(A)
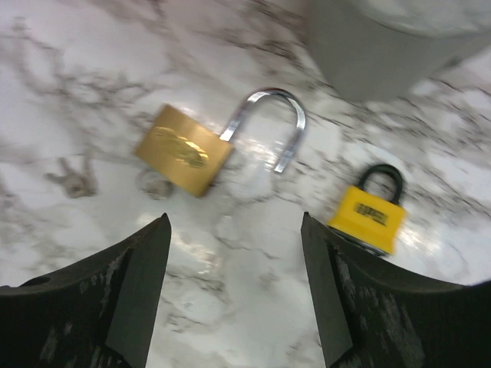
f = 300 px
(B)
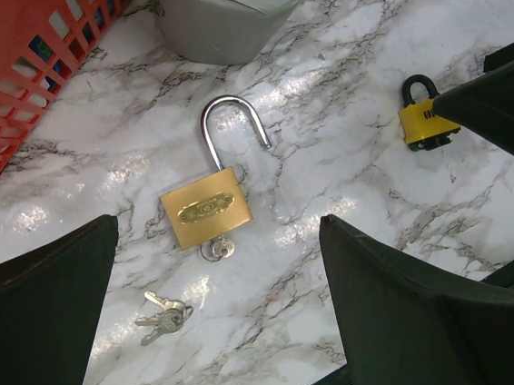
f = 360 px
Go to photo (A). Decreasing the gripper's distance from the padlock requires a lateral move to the right.
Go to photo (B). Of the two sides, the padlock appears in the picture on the right.
